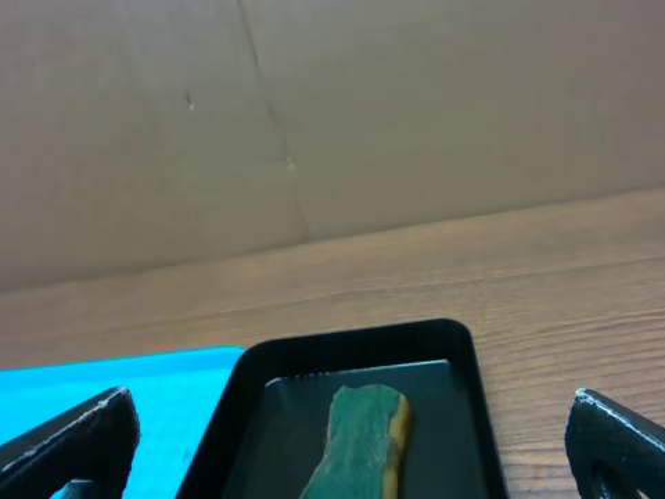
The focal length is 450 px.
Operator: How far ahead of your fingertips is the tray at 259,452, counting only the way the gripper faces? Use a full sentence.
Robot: The tray at 259,452 lies ahead of the gripper tips, along the gripper axis, by 6.3 inches.
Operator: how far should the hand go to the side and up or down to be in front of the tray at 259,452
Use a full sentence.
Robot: The sideways and vertical offset from the gripper's axis to the tray at 259,452 is 2.6 inches to the left and 7.8 inches down.
